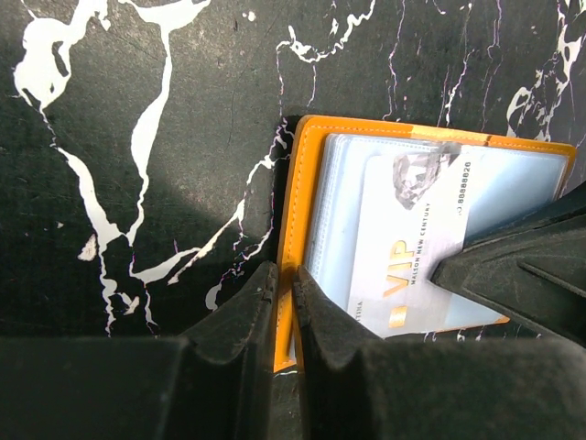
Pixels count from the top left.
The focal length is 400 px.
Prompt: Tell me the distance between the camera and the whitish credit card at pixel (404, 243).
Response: 6.6 inches

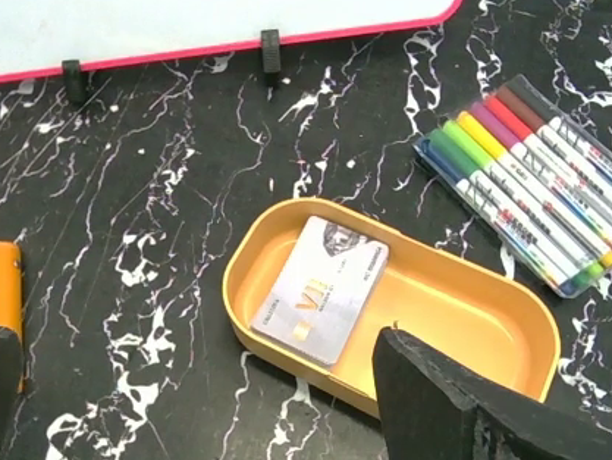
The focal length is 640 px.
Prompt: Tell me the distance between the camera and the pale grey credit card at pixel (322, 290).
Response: 15.5 inches

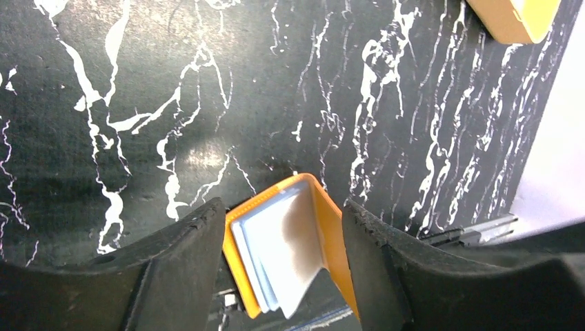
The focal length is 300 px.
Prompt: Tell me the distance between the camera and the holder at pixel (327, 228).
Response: 9.0 inches

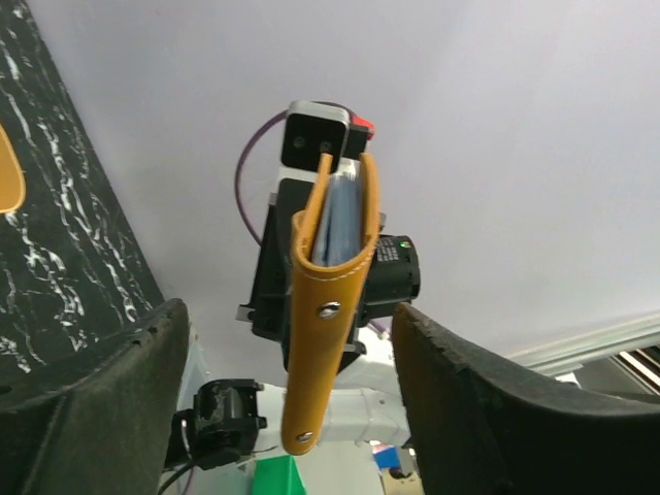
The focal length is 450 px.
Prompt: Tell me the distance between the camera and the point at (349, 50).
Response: 25.6 inches

